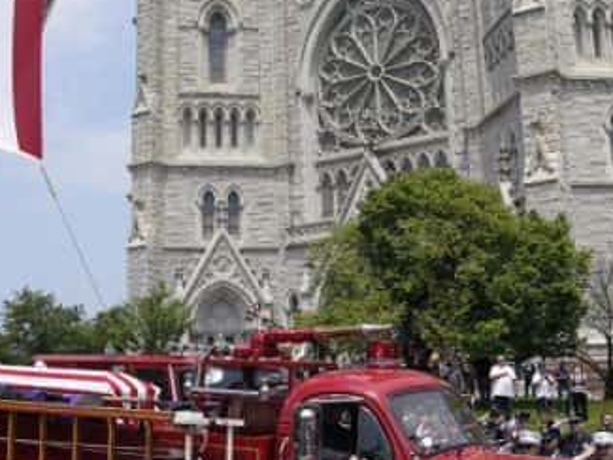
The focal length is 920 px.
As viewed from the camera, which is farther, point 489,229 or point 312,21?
point 312,21

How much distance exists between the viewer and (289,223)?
43.9m

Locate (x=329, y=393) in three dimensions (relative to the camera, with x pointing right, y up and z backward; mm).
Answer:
(168, -1231, -7029)

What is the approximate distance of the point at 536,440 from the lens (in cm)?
1141

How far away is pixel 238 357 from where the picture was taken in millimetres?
8295

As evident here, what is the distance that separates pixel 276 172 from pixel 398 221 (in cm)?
1635

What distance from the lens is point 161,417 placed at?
6.99 m

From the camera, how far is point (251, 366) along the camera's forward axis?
812 centimetres

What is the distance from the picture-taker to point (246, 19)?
45034mm

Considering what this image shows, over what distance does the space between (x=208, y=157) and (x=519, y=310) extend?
21.2 metres

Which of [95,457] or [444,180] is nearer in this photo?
[95,457]

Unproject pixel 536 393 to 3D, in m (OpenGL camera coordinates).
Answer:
(7.38, -5.22, -30.08)

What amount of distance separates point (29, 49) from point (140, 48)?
3675cm

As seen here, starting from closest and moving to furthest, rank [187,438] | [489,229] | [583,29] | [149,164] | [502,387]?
[187,438] → [502,387] → [489,229] → [583,29] → [149,164]

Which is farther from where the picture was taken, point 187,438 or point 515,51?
point 515,51

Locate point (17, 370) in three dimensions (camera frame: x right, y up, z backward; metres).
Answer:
(-2.69, -1.31, -8.53)

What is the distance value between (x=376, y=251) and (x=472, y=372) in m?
4.79

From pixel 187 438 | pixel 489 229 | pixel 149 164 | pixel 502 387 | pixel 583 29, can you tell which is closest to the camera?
pixel 187 438

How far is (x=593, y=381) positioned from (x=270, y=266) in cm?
1627

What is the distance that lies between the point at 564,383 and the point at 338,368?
68.6ft

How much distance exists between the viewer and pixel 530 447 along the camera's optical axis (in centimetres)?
1226

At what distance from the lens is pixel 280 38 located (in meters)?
45.2

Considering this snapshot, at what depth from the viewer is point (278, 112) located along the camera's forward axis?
44739 mm
